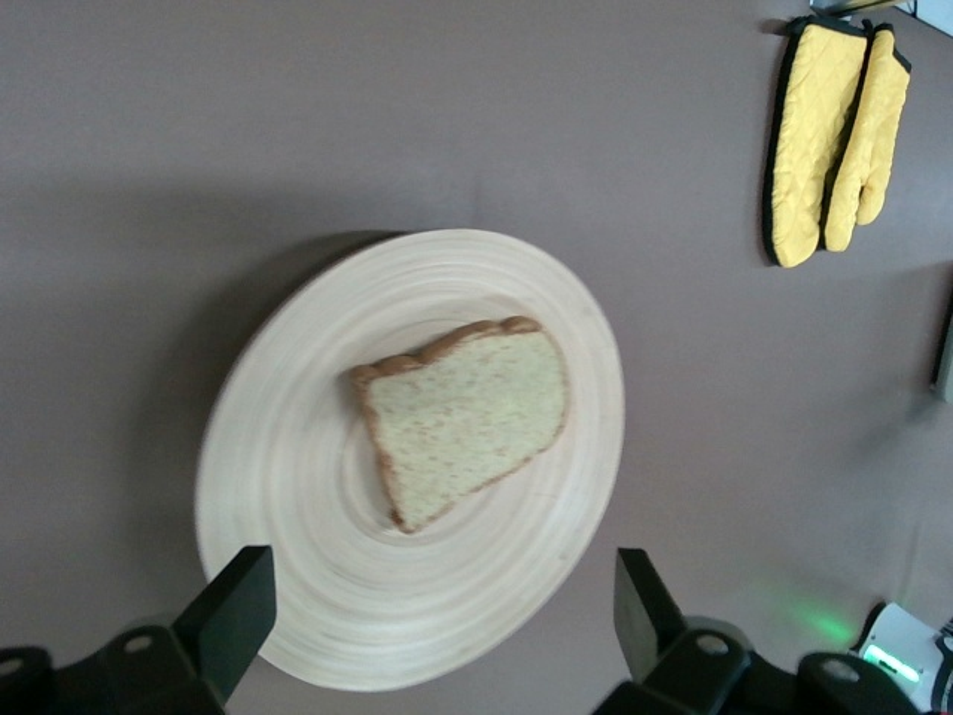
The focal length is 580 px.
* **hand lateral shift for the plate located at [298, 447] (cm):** left 9
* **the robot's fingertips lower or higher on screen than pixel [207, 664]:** higher
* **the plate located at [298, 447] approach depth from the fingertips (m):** 0.17
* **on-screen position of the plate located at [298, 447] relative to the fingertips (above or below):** above
